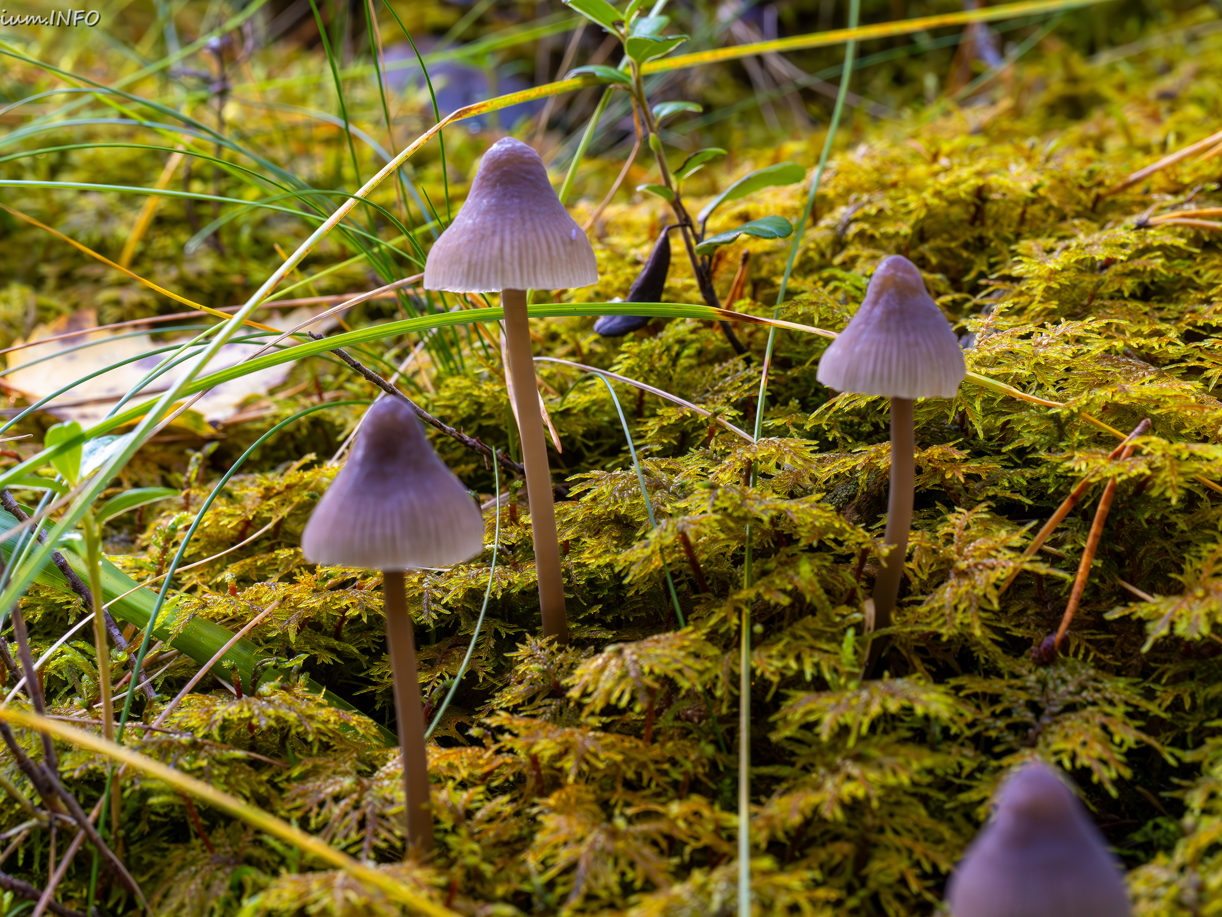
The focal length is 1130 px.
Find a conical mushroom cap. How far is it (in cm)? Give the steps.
Position in the image: (393, 502)
Opposite edges: (313, 562), (444, 463)
Span in the image = sqrt((444 - 313)^2 + (562 - 463)^2) = 164 px
True span ≈ 1.4 cm
Depth = focal length * true span / span in the image = 1130 * 1.4 / 164 = 9.6 cm
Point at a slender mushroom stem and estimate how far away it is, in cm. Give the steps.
Position in the image: (535, 466)
Opposite edges: (513, 290), (559, 639)
Span in the image = sqrt((559 - 513)^2 + (639 - 290)^2) = 352 px
True span ≈ 3.9 cm
Depth = focal length * true span / span in the image = 1130 * 3.9 / 352 = 12.5 cm
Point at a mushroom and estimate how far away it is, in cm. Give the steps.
Position in the image: (511, 265)
Opposite edges: (503, 137), (553, 636)
Span in the image = sqrt((553 - 503)^2 + (636 - 137)^2) = 501 px
True span ≈ 5.2 cm
Depth = focal length * true span / span in the image = 1130 * 5.2 / 501 = 11.7 cm
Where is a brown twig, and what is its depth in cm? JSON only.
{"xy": [19, 638], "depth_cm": 10.8}
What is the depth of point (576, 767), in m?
0.108
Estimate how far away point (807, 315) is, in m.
0.158
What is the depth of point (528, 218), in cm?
11.6
